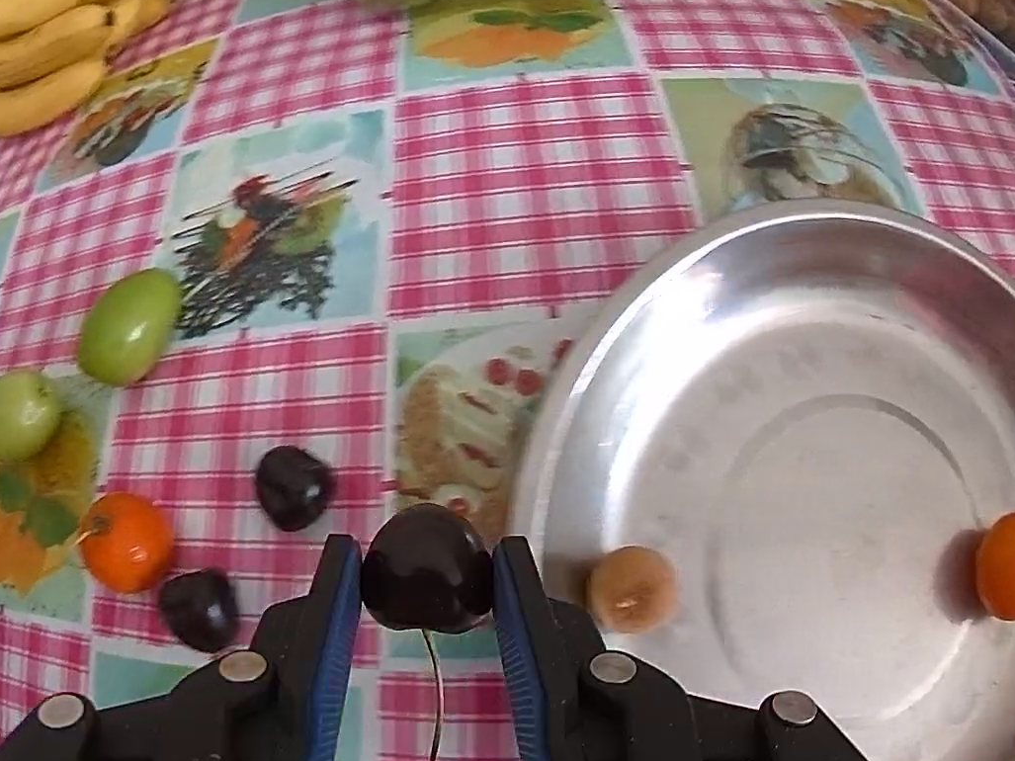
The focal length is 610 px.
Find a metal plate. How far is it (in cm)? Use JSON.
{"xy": [805, 406], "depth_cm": 17.9}
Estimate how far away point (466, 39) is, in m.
0.28
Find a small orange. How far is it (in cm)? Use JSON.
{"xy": [125, 536], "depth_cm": 18.8}
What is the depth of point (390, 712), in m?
0.17
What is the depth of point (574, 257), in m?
0.22
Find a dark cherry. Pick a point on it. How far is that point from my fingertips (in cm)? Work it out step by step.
Where the fingertips would meet: at (424, 559), depth: about 12.9 cm
Dark cherry: at (427, 567), depth: about 11.5 cm
Ahead = object depth - fingertip depth = 11.5 - 12.9 = -1.4 cm
Right of the fingertips: about 0.0 cm
Down from the fingertips: about -0.2 cm
Distance = sqrt(ahead^2 + right^2 + down^2) = sqrt((-1.4)^2 + 0.0^2 + (-0.2)^2) = 1.4 cm
